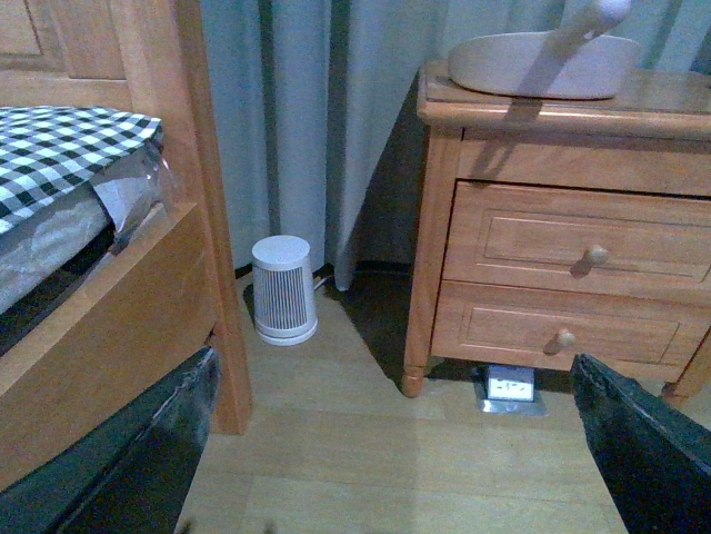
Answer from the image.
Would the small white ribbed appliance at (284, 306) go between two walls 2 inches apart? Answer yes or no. No
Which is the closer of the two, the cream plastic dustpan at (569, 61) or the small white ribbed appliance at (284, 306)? The cream plastic dustpan
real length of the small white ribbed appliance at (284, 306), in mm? 212 millimetres
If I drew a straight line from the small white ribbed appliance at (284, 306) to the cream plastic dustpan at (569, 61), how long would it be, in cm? 59.2 centimetres
